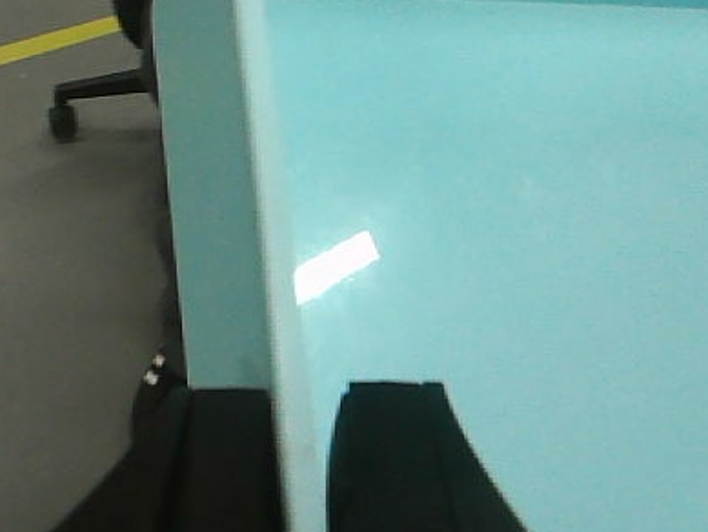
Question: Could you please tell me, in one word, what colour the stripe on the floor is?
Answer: Yellow

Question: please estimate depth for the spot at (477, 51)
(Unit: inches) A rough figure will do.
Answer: Approximately 10 inches.

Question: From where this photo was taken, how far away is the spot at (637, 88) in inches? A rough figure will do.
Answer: Approximately 10 inches.

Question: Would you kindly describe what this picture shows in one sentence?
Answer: Two dark gripper fingers sit on either side of the pale edge of a large, glossy light-blue-green object with a bright white patch on it, while a grey floor with a yellow stripe and a black wheeled chair base are visible at the left.

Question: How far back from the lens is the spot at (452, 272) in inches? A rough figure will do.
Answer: Approximately 9 inches.

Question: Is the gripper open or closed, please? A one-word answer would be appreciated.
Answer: Open

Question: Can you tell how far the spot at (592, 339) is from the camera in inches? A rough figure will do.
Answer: Approximately 9 inches.

